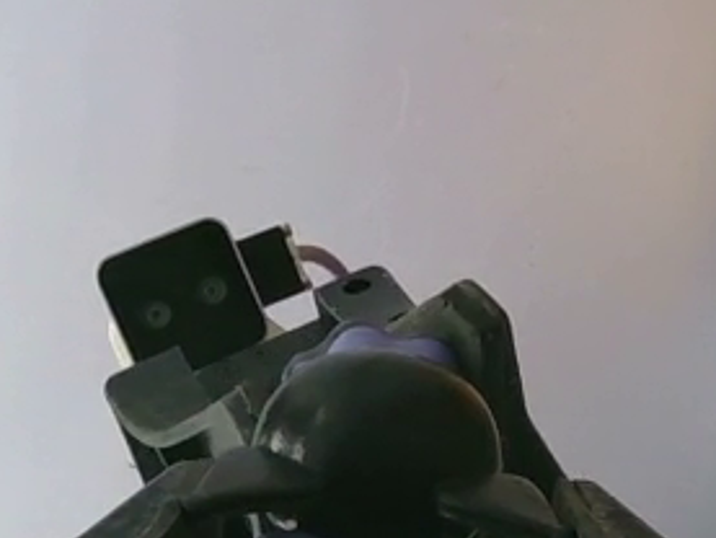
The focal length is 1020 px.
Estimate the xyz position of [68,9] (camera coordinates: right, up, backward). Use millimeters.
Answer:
(-246, 219, -901)

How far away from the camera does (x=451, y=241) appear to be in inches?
32.82

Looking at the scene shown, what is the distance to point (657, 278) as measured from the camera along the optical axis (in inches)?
31.80

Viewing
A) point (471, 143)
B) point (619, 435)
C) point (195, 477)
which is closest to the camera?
point (195, 477)

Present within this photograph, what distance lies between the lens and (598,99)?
2.761 feet

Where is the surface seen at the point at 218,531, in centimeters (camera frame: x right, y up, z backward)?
(-2.1, -3.9, -14.9)

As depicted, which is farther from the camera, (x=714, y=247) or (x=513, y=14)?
(x=513, y=14)

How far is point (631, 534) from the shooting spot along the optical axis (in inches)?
4.44

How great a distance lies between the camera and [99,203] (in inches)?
34.11

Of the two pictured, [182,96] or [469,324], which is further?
[182,96]

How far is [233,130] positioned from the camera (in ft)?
2.849

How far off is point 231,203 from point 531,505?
2.418 ft

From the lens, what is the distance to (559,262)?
82.0 cm

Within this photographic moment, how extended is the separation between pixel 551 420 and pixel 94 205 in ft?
1.372

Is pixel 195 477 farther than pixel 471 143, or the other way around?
pixel 471 143

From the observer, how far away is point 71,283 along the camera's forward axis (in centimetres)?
85.5

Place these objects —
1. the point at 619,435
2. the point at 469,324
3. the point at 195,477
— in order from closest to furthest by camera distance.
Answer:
the point at 195,477, the point at 469,324, the point at 619,435

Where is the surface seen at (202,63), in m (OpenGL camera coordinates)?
(-0.129, 0.170, -0.882)

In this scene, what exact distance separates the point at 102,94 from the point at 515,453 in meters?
0.767

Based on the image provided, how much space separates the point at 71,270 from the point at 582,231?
423 millimetres

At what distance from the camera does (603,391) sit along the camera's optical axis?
0.797 m

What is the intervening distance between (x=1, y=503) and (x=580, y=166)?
21.58 inches

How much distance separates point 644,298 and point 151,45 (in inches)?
18.24
